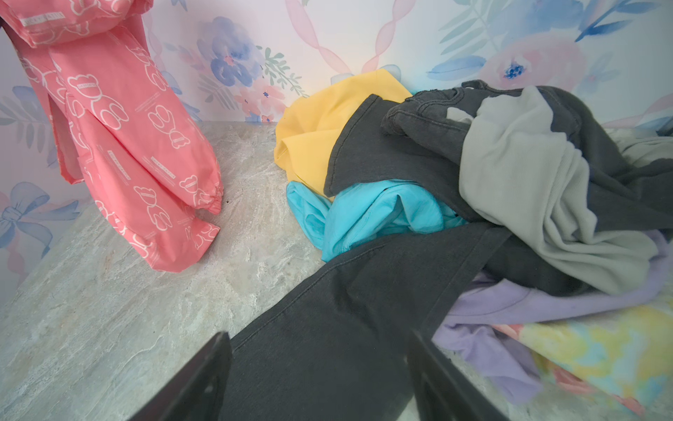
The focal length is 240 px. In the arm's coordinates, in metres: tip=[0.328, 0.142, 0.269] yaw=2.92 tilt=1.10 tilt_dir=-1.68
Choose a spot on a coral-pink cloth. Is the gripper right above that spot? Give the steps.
Coral-pink cloth: pixel (131, 145)
Spot straight below the gripper: (358, 374)
Error right in the picture ≈ -0.280 m
Error up in the picture ≈ 0.251 m
Picture right, in the arm's axes = (cos(yaw), sin(yaw)) = (cos(2.92), sin(2.92)) = (-0.976, 0.220)
Picture up, in the arm's axes = (-sin(yaw), cos(yaw)) = (-0.220, -0.976)
Move = error right × picture right + error up × picture up = -0.280 × (-0.976, 0.220) + 0.251 × (-0.220, -0.976) = (0.218, -0.307) m
Target = tip + move = (0.328, 0.142) + (0.218, -0.307) = (0.546, -0.165) m
Distance to move = √(0.218² + (-0.307)²) = 0.377 m
Lined up (within 0.02 m)? 0.377 ≥ 0.02, so no
